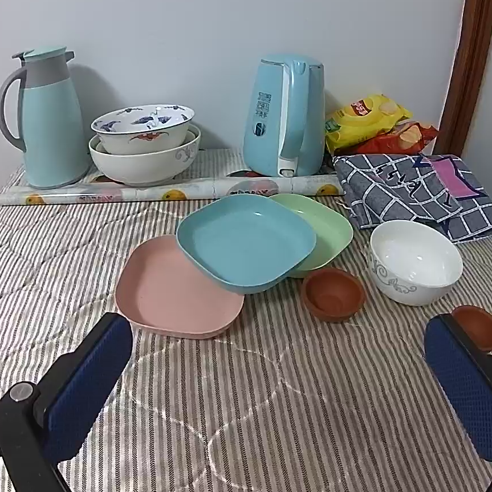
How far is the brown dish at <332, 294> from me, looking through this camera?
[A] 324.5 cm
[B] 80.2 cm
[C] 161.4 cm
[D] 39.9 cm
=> [D] 39.9 cm
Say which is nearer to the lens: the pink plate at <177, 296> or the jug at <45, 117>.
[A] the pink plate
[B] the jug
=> [A] the pink plate
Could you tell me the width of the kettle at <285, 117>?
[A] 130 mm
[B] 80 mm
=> [A] 130 mm
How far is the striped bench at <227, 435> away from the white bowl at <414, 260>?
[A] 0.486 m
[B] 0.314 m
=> [B] 0.314 m
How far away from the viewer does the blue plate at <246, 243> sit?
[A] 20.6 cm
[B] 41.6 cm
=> [B] 41.6 cm
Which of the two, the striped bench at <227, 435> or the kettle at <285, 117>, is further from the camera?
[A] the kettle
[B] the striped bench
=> [A] the kettle
